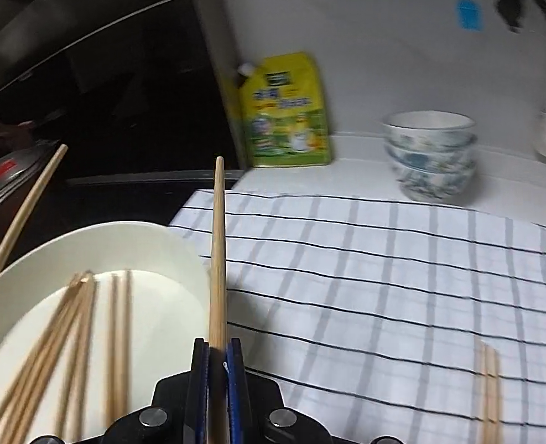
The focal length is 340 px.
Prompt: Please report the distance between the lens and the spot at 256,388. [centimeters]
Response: 8.8 cm

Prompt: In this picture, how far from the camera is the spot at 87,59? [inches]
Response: 18.9 in

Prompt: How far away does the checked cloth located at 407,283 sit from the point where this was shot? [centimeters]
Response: 29.9 cm

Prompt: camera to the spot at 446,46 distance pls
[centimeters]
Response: 37.7 cm

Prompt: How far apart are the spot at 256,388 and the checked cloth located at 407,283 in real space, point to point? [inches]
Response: 9.8 in

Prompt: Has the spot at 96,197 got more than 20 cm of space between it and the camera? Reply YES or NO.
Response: YES

